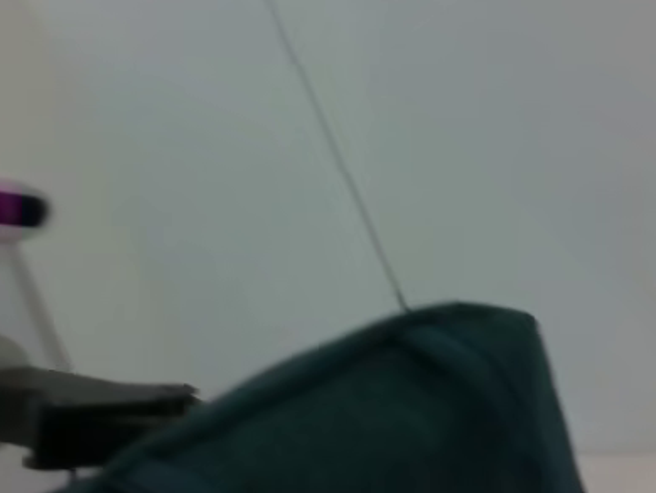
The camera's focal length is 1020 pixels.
camera-to-bag at pixel (392, 490) distance: 33.7 centimeters
camera depth of the spot at pixel (123, 157): 109.6 centimeters
range to the spot at pixel (366, 414): 35.0 centimeters
